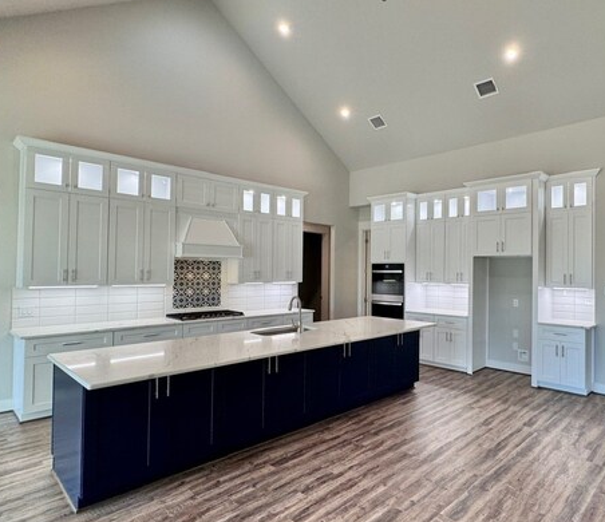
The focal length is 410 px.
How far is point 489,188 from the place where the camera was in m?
5.99

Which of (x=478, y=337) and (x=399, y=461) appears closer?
(x=399, y=461)

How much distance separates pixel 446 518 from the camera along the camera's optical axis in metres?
2.54

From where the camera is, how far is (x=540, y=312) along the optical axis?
550 centimetres

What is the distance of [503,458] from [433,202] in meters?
4.36

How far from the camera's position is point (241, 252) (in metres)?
6.00

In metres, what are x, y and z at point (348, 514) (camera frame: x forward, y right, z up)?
(2.60, 0.30, -1.62)

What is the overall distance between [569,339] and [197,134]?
5890 mm

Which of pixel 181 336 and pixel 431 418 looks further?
pixel 181 336

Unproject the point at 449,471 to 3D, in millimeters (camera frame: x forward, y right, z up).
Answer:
(3132, 1150, -1646)

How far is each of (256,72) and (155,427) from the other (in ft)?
19.4

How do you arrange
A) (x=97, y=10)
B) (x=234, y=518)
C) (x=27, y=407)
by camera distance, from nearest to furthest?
1. (x=234, y=518)
2. (x=27, y=407)
3. (x=97, y=10)

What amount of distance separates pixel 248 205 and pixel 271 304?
1735 mm

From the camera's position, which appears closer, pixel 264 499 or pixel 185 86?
pixel 264 499

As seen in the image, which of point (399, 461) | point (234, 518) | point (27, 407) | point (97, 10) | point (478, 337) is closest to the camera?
point (234, 518)

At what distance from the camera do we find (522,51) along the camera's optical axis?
4.91 meters

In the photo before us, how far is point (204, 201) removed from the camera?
5.83m

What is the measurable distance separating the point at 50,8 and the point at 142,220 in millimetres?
2463

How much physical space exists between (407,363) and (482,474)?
1.99 meters

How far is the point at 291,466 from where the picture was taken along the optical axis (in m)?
3.23

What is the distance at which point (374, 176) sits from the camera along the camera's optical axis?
815 centimetres

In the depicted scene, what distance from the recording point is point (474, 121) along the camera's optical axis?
619cm

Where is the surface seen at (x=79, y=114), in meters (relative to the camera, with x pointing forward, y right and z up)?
(5.06, -2.64, 1.75)
